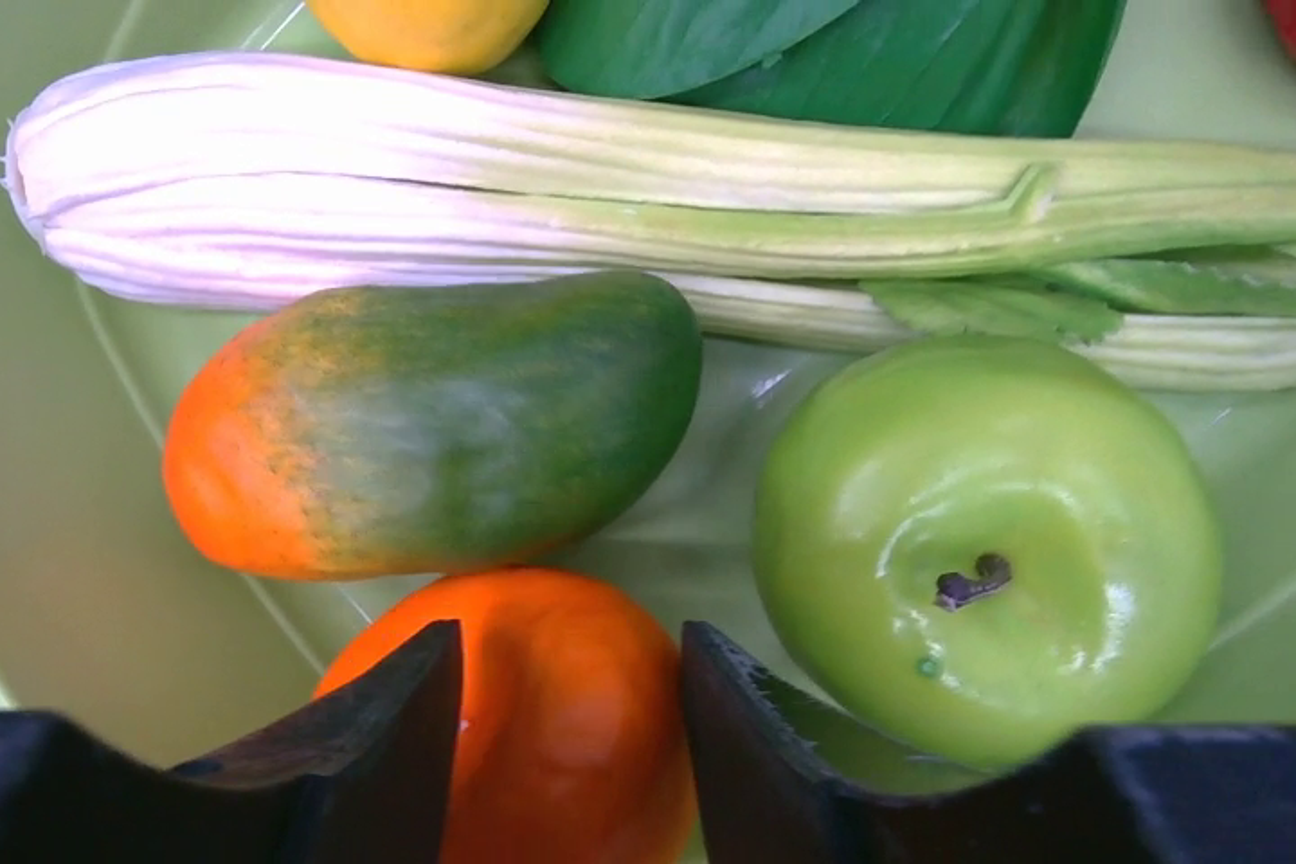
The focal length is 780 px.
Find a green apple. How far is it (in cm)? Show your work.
Pixel: (990, 531)
Edges: (771, 621), (1198, 469)
Span in pixels = √((1198 − 771)² + (621 − 469)²) = 453 px
Physical span ≈ 7.6 cm
Distance from the camera = focal length × physical span / span in pixels = 780 × 7.6 / 453 = 13.1 cm
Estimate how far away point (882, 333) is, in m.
0.17
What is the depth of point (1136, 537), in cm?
12.4
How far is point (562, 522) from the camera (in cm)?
15.8
